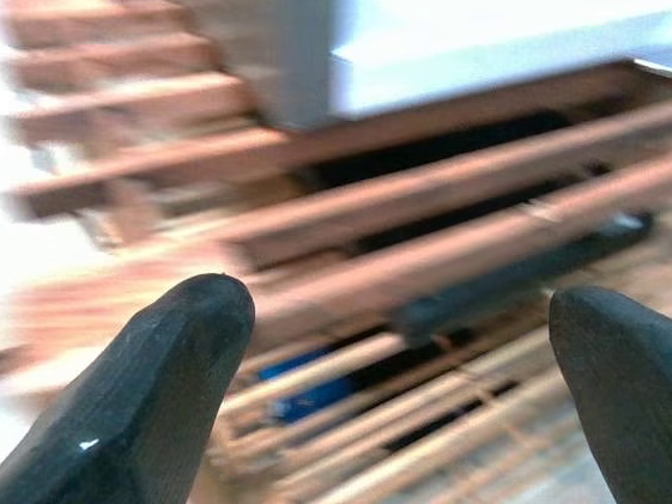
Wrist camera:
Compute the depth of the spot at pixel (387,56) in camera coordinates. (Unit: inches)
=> Estimated at 6.4in.
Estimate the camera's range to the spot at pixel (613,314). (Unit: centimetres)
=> About 7.6cm.
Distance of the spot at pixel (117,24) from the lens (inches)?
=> The camera is 10.1in from the spot at pixel (117,24).
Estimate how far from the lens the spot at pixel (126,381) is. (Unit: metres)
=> It's about 0.063m away.
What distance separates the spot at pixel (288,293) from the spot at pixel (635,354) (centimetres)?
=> I'd say 8.5cm.
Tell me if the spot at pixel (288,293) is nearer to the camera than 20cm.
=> Yes
